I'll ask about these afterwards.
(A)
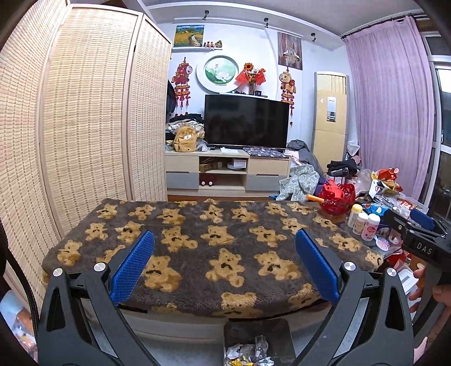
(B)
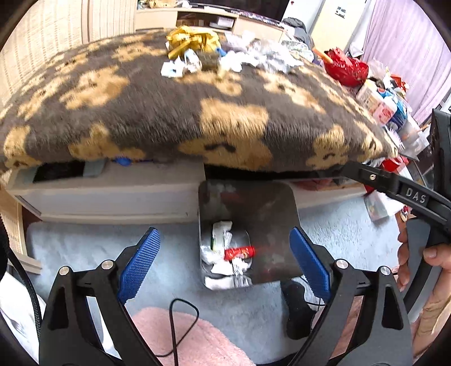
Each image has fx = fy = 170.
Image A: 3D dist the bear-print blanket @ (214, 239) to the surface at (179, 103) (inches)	80.2
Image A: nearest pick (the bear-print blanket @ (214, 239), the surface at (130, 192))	bear-print blanket @ (214, 239)
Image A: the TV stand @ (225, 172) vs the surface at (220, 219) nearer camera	surface at (220, 219)
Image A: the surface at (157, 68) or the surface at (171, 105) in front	surface at (157, 68)
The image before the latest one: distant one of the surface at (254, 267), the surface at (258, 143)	surface at (258, 143)
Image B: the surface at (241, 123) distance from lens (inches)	7.3
